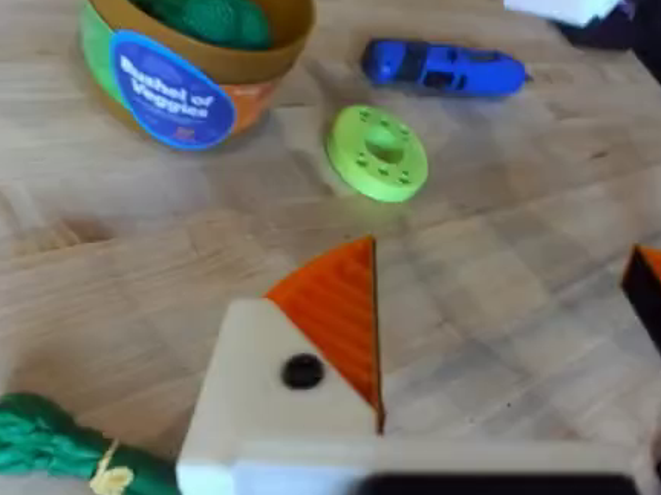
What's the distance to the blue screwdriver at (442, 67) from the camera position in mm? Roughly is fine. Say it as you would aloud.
five hundred twenty-two millimetres

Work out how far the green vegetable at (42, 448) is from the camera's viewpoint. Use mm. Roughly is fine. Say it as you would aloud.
two hundred forty-six millimetres

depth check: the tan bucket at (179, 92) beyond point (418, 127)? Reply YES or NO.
NO

